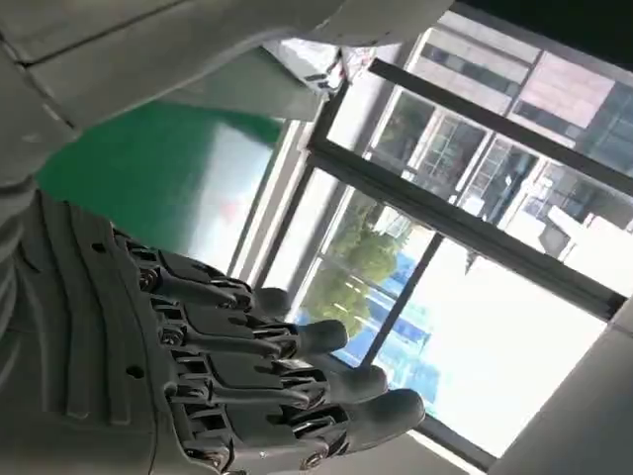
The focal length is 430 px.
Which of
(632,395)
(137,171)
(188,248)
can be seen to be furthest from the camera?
(632,395)

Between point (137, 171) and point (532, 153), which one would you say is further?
point (532, 153)

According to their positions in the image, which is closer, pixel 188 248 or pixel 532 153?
pixel 188 248

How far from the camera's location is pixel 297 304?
9.900ft

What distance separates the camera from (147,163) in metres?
0.487

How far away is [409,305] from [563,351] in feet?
3.002

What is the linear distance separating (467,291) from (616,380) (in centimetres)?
87.8

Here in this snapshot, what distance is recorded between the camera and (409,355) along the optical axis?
9.077 ft

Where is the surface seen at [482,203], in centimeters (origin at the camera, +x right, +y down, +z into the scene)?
(98.1, -20.2, 251.6)

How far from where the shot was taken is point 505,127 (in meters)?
2.402

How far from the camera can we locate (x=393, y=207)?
267.2 centimetres

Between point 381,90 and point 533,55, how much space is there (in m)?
0.865

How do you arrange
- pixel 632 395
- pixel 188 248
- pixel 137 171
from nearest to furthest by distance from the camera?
pixel 137 171
pixel 188 248
pixel 632 395

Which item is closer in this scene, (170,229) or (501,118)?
(170,229)

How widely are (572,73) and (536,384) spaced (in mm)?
1793

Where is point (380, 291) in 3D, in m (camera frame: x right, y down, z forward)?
(0.417, 0.352, 2.791)

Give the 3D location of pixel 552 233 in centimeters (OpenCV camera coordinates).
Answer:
(134.2, -2.5, 240.2)

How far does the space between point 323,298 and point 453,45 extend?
177.5 centimetres

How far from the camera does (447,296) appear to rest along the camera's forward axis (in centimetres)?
263.8

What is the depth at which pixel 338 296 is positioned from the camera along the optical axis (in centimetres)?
289.8

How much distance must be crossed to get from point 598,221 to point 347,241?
1.444 m

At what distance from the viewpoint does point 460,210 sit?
254.3cm

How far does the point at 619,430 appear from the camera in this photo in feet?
7.259
